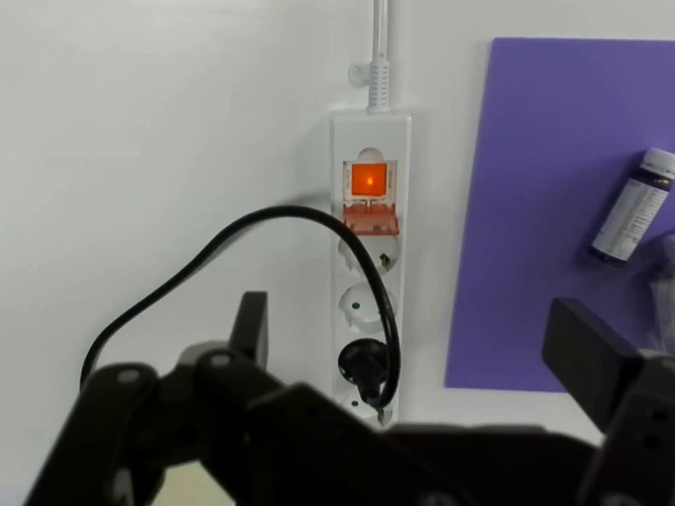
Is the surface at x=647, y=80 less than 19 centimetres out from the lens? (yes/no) no
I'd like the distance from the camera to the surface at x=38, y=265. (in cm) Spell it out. thirty-eight centimetres
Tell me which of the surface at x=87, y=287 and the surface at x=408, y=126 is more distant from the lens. the surface at x=87, y=287
